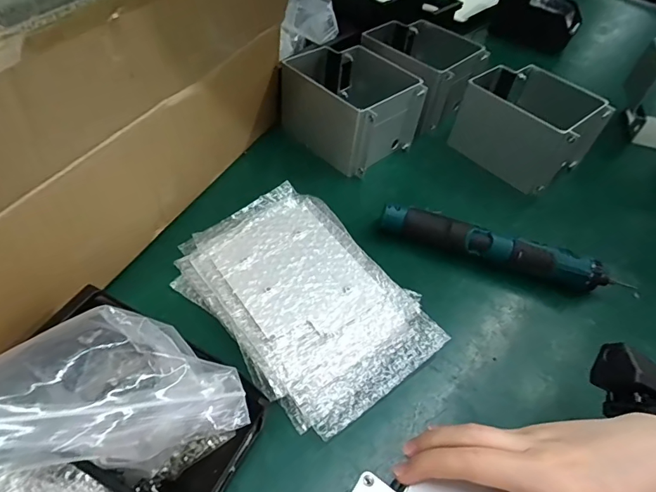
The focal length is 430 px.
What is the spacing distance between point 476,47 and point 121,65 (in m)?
0.540

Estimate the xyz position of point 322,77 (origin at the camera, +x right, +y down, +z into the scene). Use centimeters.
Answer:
(-0.7, -24.9, 62.8)

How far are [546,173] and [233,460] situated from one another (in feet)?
1.693

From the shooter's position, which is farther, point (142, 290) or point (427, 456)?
point (142, 290)

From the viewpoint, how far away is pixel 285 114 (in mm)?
610

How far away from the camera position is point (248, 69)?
1.669ft

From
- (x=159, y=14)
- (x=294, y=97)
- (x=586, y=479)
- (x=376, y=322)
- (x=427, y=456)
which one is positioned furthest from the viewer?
(x=294, y=97)

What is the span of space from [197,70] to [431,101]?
1.153ft

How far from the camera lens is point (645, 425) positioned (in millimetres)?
252

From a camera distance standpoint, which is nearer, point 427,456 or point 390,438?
point 427,456

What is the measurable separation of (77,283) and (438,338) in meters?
0.332

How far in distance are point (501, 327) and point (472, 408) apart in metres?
0.099

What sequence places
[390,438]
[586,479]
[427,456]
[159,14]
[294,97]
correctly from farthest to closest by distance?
[294,97], [390,438], [159,14], [427,456], [586,479]

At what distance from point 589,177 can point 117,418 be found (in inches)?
35.50

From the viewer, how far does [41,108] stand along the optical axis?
0.878ft

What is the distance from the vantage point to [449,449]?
0.244 m

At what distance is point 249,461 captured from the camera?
0.346 metres

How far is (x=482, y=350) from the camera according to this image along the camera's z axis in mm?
433

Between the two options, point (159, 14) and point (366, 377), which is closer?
point (159, 14)

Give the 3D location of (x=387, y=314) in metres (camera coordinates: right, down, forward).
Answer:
(0.059, 0.068, 0.422)

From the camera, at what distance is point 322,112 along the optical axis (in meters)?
0.559

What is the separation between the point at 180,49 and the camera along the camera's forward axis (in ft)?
1.245

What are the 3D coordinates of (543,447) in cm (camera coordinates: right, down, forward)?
(12.1, 11.3, 23.9)
